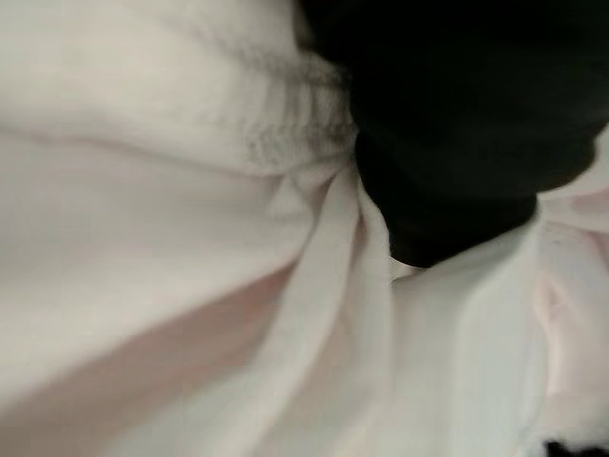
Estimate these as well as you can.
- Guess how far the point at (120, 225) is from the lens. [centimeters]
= 6.4
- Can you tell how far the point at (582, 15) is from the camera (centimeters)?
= 5.6
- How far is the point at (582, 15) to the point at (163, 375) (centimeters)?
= 11.2
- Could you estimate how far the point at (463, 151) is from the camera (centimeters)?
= 6.7
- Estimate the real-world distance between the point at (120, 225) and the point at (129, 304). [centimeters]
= 1.7
